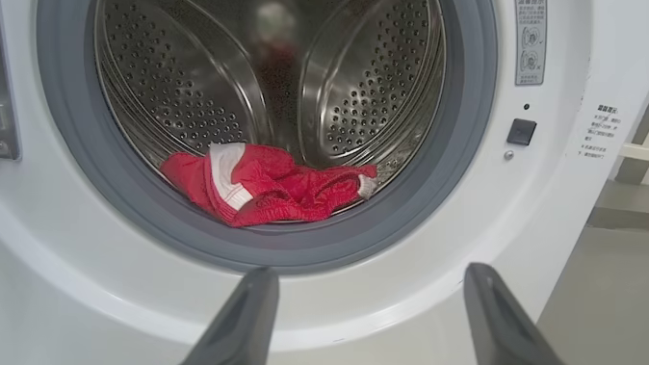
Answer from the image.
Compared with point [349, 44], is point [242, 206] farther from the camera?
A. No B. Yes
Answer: A
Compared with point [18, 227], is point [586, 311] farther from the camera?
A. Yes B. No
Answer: A
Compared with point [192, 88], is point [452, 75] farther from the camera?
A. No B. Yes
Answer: A
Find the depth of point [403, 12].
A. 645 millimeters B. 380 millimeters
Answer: A
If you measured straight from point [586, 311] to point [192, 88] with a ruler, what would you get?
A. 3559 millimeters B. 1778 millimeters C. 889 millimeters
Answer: C
